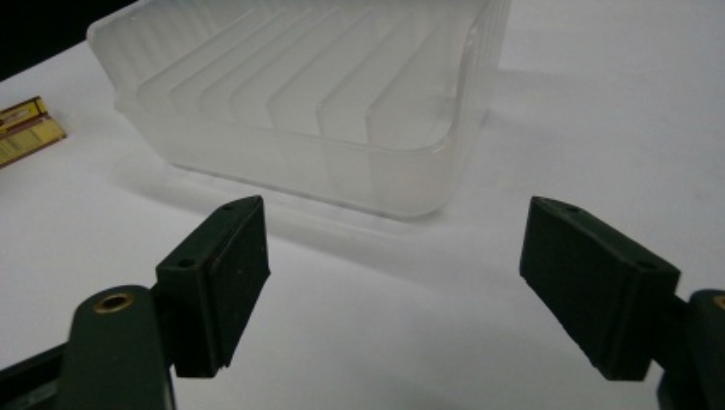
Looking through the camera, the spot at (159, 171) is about 26.7 centimetres away.
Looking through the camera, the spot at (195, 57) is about 24.9 centimetres away.
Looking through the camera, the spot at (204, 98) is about 20.0 centimetres away.
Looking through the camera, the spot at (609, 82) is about 25.5 centimetres away.
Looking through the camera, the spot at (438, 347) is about 14.9 centimetres away.
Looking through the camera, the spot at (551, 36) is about 31.5 centimetres away.
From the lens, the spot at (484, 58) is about 17.2 centimetres away.
